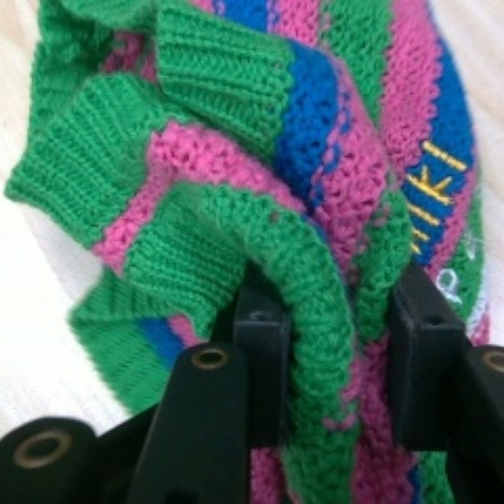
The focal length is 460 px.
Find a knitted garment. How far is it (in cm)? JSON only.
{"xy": [160, 192], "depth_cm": 8.9}
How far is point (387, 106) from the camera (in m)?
0.101
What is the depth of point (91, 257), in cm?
13.4
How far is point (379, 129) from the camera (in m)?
0.101
